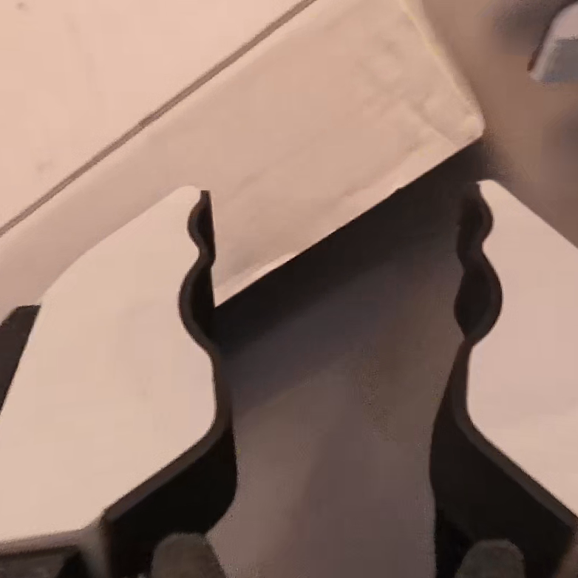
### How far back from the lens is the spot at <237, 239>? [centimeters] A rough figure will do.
16 centimeters

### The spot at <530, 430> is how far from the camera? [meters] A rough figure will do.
0.07 meters

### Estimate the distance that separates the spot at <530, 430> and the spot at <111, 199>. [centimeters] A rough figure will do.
13 centimeters

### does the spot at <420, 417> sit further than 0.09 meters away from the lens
yes

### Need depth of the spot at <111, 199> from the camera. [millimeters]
163 millimeters

